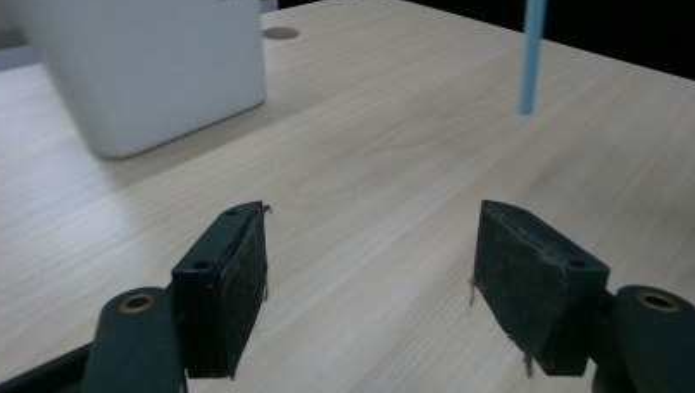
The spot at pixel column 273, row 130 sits 29.8 centimeters from the camera.
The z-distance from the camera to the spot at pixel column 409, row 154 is 28.0 centimeters.
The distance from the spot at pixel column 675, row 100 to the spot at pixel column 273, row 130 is 38.3 centimeters.
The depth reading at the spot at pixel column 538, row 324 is 7.4 centimeters.
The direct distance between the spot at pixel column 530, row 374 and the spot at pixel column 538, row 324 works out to 10.3 centimeters.
